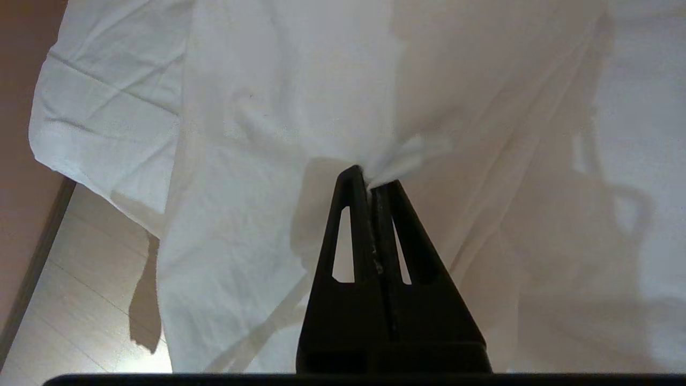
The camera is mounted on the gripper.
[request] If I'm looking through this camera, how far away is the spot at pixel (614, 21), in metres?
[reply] 0.220 m
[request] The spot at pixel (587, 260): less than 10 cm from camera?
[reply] No
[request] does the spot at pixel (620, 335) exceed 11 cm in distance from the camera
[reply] Yes
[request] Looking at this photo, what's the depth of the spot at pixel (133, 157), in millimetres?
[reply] 406 mm
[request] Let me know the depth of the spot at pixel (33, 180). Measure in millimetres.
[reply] 1305 mm
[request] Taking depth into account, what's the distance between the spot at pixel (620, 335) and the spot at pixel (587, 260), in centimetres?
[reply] 4.9 cm
